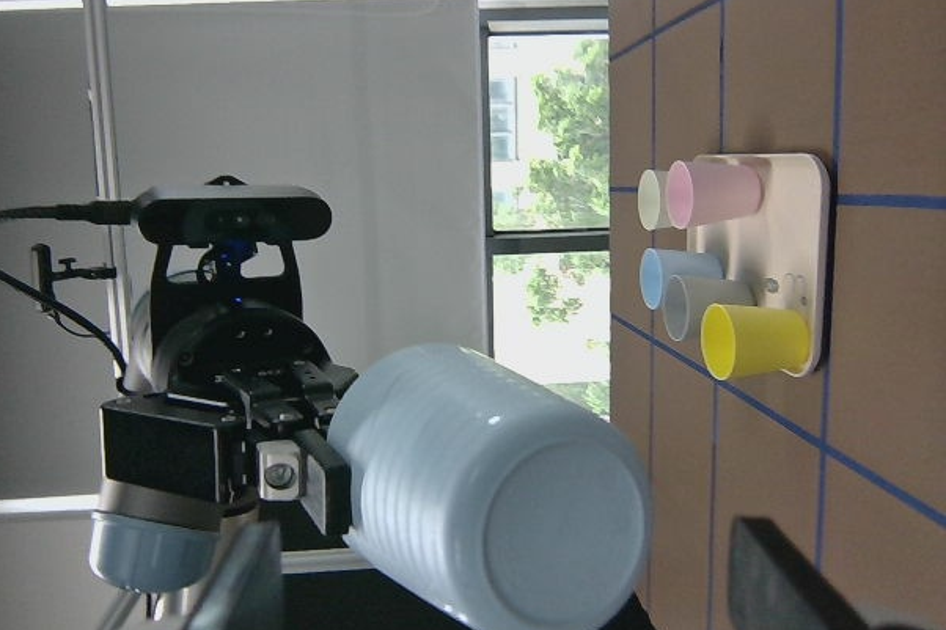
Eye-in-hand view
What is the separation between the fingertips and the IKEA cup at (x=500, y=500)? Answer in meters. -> That's about 0.03 m.
